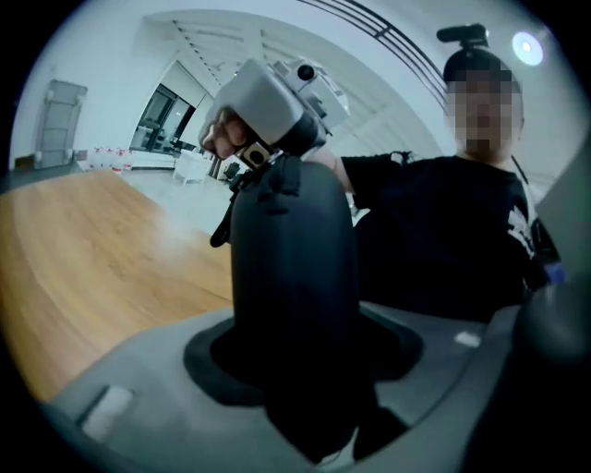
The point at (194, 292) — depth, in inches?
around 12 in

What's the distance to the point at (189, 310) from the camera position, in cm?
around 25 cm

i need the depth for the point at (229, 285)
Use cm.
around 39 cm

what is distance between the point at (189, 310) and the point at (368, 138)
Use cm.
around 289 cm

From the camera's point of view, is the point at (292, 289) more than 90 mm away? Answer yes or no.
no

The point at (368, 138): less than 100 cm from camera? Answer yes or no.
no

